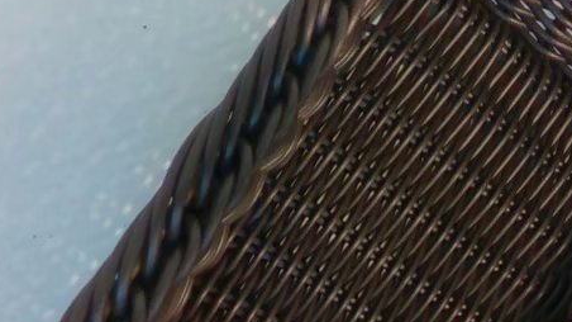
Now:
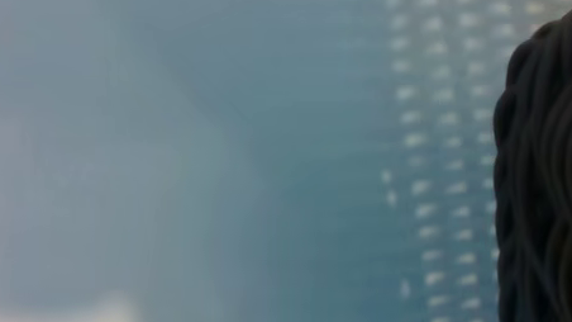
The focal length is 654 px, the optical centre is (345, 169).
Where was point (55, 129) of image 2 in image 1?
[77, 160]
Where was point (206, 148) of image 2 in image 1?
[166, 156]
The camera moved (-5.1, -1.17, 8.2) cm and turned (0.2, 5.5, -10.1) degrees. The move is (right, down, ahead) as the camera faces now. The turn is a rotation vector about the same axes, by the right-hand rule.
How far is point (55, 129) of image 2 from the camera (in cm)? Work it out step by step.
Same point in image 1: (77, 160)
Lens distortion: small
With the camera's turn undone = (77, 160) rotated by (-0.2, -5.5, 10.1) degrees = (7, 107)
Shift in x = 7 - 55 = -48 px
Pixels from centre = 7 - 345 = -338 px
Depth = (focal length * move right - pixels from centre * move ahead) / shift = (654 * (-5.1) - (-338) * 8.2) / (-48) = (-3335.4 - (-2771.6)) / (-48) = -563.8 / (-48) = 11.7 cm
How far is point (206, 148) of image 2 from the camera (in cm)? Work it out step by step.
Same point in image 1: (166, 156)
Lens distortion: small
With the camera's turn undone = (166, 156) rotated by (-0.2, -5.5, 10.1) degrees = (102, 120)
Shift in x = 102 - 206 = -104 px
Pixels from centre = 102 - 345 = -243 px
Depth = (focal length * move right - pixels from centre * move ahead) / shift = (654 * (-5.1) - (-243) * 8.2) / (-104) = (-3335.4 - (-1992.6)) / (-104) = -1342.8 / (-104) = 12.9 cm
